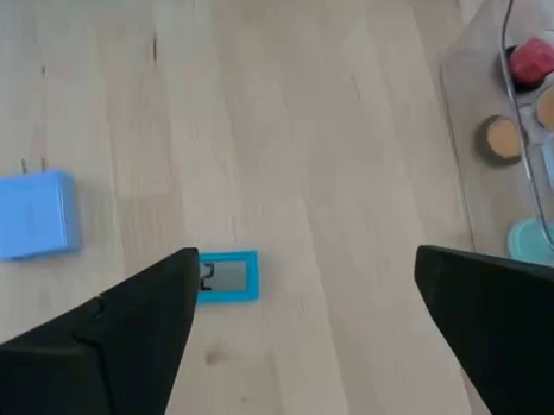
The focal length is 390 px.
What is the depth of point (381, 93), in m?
0.338
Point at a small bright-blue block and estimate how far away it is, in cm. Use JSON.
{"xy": [33, 199], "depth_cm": 25.6}
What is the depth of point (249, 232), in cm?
29.7
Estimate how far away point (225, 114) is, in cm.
31.6
